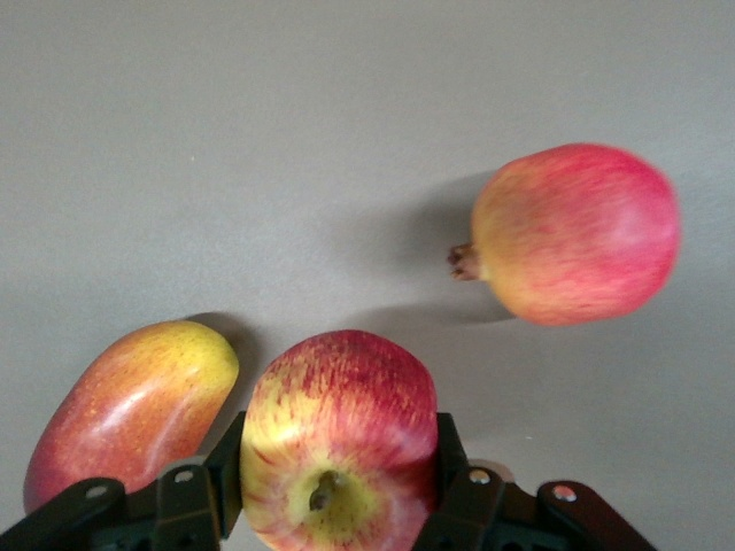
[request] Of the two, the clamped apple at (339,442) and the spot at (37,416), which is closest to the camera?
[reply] the clamped apple at (339,442)
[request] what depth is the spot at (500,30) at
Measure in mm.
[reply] approximately 217 mm
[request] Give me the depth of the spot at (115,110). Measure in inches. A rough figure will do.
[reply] approximately 9 in
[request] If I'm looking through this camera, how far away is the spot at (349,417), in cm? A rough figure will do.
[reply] approximately 12 cm
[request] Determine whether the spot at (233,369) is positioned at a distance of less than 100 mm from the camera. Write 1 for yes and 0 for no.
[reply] 0
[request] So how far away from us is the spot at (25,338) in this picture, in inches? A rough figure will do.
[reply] approximately 10 in
